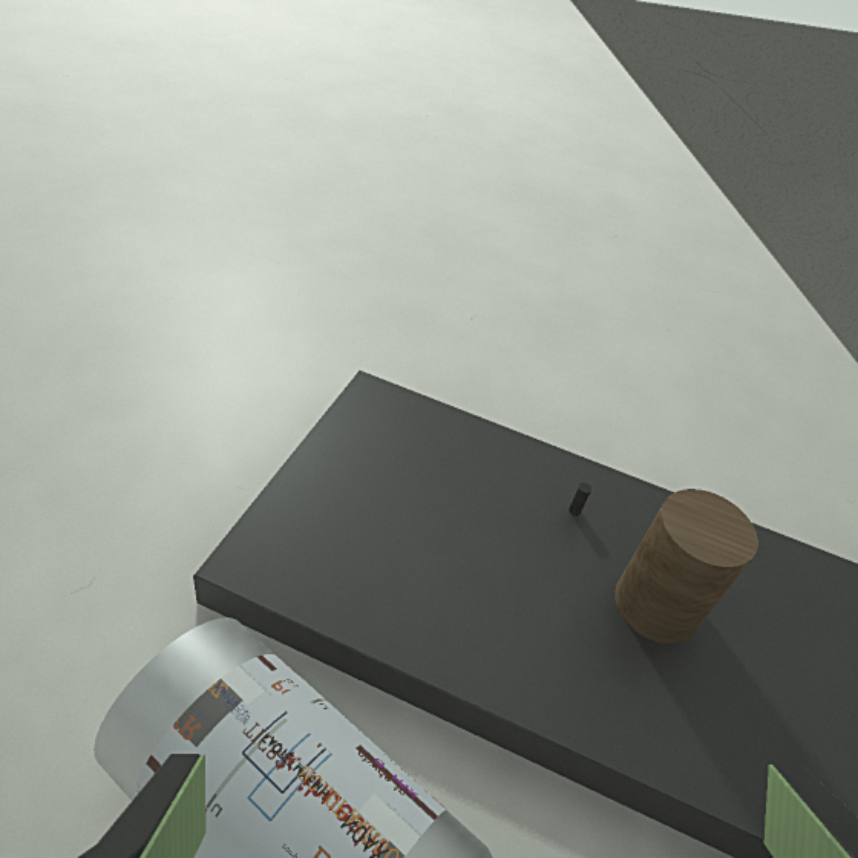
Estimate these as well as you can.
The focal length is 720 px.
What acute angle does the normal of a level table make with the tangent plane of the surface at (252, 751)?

83°

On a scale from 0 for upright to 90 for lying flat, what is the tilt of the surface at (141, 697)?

62°

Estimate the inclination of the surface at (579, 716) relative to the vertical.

90°

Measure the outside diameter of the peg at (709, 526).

28 millimetres

